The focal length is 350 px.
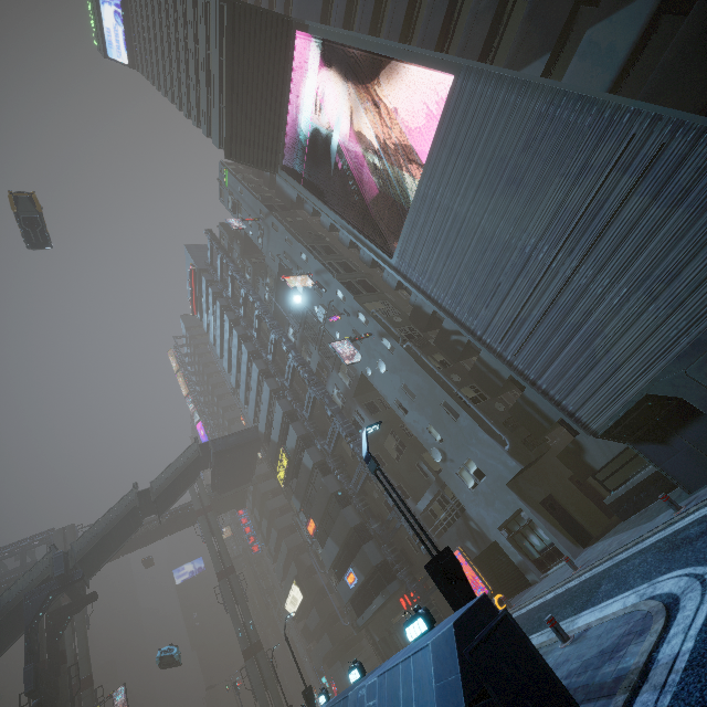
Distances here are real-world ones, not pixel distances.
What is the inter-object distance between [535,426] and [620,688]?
44.0ft

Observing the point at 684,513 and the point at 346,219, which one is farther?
the point at 346,219

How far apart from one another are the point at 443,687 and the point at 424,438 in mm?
17216

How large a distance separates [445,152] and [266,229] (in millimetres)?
23745

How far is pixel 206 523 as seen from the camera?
4900 centimetres

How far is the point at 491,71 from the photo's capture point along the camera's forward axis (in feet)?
42.9

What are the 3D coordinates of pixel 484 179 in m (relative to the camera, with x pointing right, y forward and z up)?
(5.23, 14.13, 6.96)

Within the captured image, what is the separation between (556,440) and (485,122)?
17.4m

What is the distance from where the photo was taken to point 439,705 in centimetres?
540

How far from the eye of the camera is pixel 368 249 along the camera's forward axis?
2077cm

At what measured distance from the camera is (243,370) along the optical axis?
4097 centimetres

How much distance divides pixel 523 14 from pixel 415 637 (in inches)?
894

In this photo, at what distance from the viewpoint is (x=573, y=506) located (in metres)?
18.1

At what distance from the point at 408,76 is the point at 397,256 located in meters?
24.7

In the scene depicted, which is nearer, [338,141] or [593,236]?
[593,236]

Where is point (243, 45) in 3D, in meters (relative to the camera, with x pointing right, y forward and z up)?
(-7.28, 23.42, 20.38)

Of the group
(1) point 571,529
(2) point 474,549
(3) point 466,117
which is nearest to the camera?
(3) point 466,117

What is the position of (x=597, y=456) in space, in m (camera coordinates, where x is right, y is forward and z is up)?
(10.80, 15.67, -4.58)

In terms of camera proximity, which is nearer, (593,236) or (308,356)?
(593,236)

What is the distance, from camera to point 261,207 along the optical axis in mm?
35094

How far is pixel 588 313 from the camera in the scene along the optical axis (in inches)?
476

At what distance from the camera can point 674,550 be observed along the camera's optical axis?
338 inches

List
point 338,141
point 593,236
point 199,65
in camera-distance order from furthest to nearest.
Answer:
point 338,141 → point 199,65 → point 593,236
